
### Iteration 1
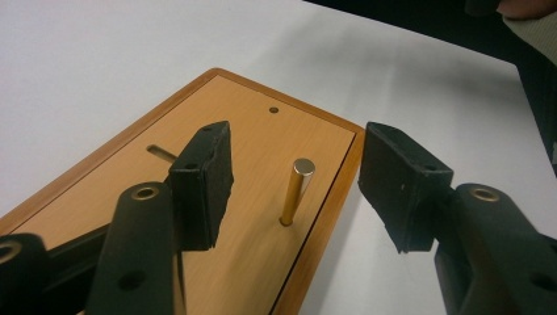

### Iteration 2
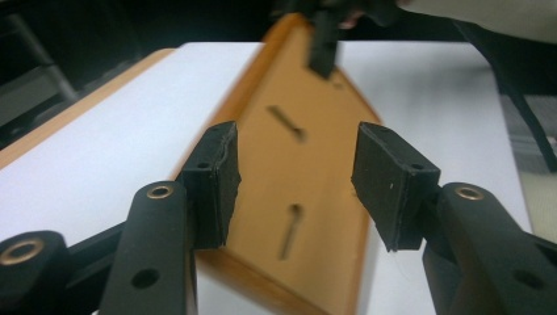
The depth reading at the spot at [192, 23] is 45 inches.
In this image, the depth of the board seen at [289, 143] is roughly 6 inches.
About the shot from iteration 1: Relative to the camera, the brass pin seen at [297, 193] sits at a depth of 5 inches.
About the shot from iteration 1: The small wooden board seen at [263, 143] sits 7 inches from the camera.
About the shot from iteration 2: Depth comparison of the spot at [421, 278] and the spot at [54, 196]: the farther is the spot at [54, 196].
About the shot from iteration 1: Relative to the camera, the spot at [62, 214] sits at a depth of 6 inches.
